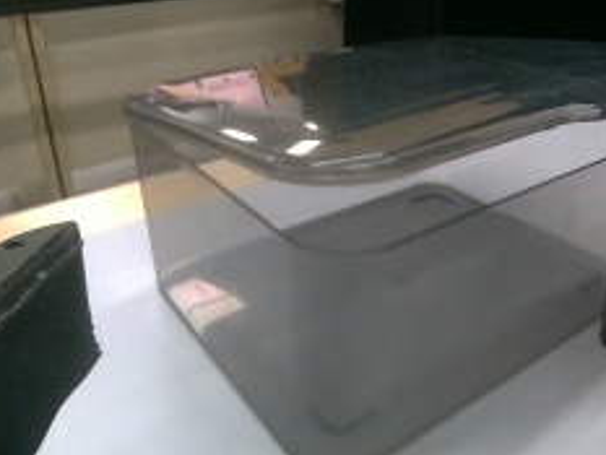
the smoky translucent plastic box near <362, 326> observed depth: 17 centimeters
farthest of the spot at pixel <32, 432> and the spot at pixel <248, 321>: the spot at pixel <248, 321>
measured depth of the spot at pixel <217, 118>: 23 centimeters
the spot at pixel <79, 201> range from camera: 43 centimeters
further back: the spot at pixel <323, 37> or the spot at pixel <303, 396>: the spot at pixel <323, 37>
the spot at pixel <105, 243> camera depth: 34 centimeters
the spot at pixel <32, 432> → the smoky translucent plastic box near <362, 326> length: 11 centimeters
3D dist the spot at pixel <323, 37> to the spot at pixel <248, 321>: 171 centimeters
